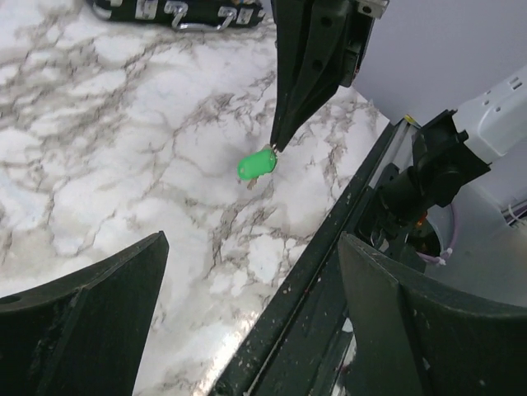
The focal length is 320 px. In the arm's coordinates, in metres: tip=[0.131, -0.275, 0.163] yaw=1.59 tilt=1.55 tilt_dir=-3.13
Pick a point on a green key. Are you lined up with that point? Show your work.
Green key: pixel (260, 162)
Spot straight below the gripper: (173, 331)
Error right in the picture ≈ 0.035 m
Error up in the picture ≈ 0.129 m
Picture right, in the arm's axes = (cos(yaw), sin(yaw)) = (cos(1.59), sin(1.59)) = (-0.019, 1.000)
Picture up, in the arm's axes = (-sin(yaw), cos(yaw)) = (-1.000, -0.019)
Move = error right × picture right + error up × picture up = 0.035 × (-0.019, 1.000) + 0.129 × (-1.000, -0.019) = (-0.130, 0.033) m
Target = tip + move = (0.131, -0.275) + (-0.130, 0.033) = (0.001, -0.242) m
Length of the move = √((-0.130)² + 0.033²) = 0.134 m
Lined up (within 0.02 m)? 0.134 ≥ 0.02, so no
